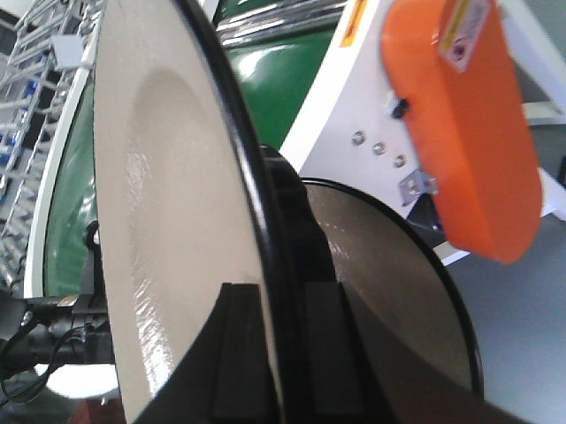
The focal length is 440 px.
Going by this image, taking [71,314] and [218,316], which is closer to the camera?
[218,316]

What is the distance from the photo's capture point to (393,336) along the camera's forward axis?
3.38 inches

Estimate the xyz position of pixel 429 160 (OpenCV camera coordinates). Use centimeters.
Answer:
(19.2, -4.8, 57.2)

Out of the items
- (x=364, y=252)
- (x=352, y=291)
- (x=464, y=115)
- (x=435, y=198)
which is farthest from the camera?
(x=435, y=198)

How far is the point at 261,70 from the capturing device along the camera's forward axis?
873 mm

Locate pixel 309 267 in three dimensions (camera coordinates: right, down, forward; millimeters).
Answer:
(7, 18, 113)

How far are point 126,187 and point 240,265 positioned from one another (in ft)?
0.338

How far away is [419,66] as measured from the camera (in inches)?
19.29

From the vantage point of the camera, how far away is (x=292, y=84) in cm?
77.6

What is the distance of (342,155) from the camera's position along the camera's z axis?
55.5 centimetres

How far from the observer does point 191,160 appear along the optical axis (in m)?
0.165

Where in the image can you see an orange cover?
(460,124)

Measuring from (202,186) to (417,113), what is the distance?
1.429 ft

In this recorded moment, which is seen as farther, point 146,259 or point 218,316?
point 146,259

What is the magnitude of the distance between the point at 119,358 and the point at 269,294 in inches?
7.39

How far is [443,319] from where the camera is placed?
0.254 metres

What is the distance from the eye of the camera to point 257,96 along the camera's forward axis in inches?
34.34

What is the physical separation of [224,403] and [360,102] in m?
0.505
